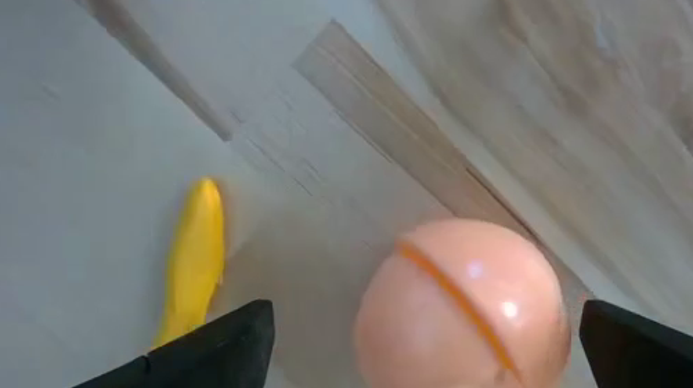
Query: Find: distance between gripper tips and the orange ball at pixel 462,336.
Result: 0.017 m
